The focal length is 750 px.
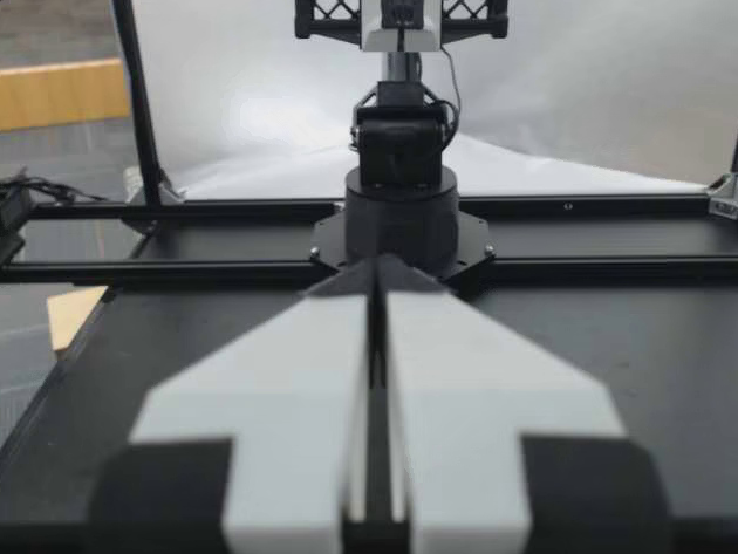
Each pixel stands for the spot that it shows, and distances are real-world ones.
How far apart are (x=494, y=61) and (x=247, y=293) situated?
1.744ft

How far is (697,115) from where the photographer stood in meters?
1.032

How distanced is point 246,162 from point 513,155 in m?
0.385

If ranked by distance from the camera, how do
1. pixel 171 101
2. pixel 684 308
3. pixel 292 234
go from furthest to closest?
pixel 171 101 → pixel 292 234 → pixel 684 308

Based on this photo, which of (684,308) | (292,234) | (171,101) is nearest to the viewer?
(684,308)

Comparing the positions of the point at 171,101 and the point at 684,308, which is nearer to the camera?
the point at 684,308

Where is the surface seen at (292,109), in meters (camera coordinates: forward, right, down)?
(1.020, -0.105, -0.229)

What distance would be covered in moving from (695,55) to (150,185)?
2.378 feet

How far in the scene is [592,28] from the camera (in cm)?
99.5

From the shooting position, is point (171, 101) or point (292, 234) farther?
point (171, 101)

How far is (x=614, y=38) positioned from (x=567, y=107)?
10.7 cm

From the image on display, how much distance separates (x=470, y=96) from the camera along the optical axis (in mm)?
1054

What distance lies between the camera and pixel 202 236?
32.82 inches

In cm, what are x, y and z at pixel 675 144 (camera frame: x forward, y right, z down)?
(105.5, 43.1, -18.7)

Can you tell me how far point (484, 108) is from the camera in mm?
1061

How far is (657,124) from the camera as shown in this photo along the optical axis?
104.5cm

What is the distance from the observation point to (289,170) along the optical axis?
1021 mm

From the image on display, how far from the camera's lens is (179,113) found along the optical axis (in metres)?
0.994

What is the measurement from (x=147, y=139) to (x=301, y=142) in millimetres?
240

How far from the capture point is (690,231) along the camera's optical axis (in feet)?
2.641

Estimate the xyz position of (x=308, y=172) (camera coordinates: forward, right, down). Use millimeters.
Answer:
(1009, -81, -141)

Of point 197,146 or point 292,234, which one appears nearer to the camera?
point 292,234

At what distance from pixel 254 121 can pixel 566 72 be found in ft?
1.414
